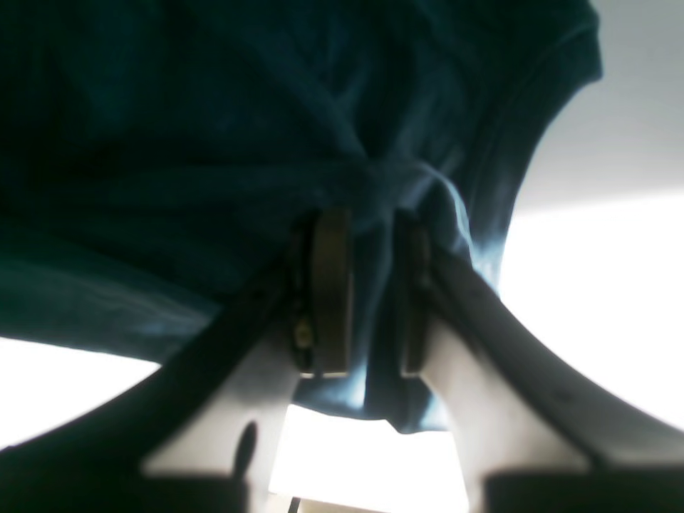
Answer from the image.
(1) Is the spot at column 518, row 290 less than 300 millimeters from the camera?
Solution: Yes.
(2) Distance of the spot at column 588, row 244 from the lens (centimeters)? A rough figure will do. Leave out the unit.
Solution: 18
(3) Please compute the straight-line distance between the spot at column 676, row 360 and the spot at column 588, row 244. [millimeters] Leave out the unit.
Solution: 74
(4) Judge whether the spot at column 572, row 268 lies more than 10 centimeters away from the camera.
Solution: Yes.
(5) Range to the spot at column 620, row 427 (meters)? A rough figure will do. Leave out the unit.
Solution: 0.05
